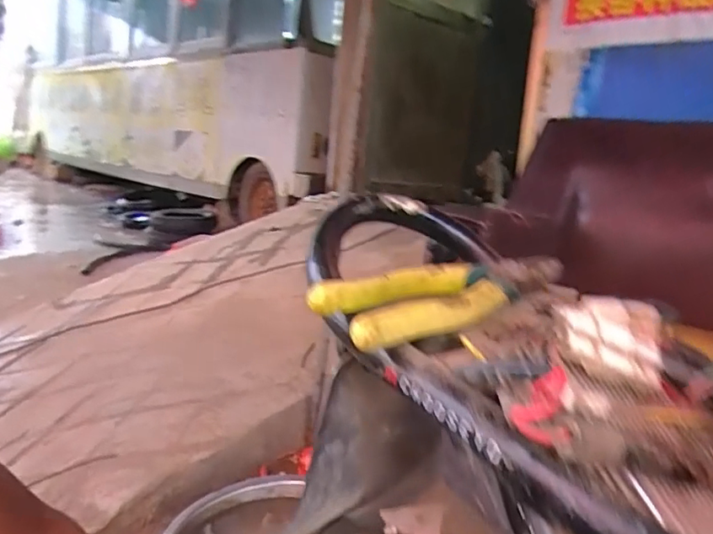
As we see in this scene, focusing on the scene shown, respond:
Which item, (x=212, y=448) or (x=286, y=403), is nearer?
(x=212, y=448)

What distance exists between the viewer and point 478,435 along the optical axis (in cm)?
22.0

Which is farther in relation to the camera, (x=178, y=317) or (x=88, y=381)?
(x=178, y=317)

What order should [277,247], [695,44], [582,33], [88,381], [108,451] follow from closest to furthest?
[108,451] → [88,381] → [695,44] → [582,33] → [277,247]

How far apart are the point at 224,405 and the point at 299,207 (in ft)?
5.127

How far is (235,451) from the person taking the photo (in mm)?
1103

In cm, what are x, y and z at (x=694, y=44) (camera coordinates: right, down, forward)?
(98.1, -64.6, 157.9)

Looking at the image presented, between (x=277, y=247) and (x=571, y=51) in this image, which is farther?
(x=277, y=247)

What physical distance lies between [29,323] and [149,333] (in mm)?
433

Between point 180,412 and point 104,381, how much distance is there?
0.319 meters

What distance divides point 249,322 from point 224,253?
577mm

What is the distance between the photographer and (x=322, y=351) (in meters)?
1.386

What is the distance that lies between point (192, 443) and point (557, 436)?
104.1 centimetres

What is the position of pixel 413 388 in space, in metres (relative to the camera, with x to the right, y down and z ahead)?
(0.026, 0.055, 0.248)

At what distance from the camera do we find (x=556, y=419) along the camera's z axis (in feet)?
0.616

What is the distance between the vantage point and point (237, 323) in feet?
5.411

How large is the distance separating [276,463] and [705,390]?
1.100 meters

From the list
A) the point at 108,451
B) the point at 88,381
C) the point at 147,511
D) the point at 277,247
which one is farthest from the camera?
the point at 277,247

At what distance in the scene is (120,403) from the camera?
1299 mm

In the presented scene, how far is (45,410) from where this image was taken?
1.325 meters

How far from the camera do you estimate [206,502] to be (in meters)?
0.904

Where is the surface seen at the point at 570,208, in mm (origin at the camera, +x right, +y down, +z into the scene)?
(619, -169, 1572)

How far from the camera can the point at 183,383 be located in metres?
1.360
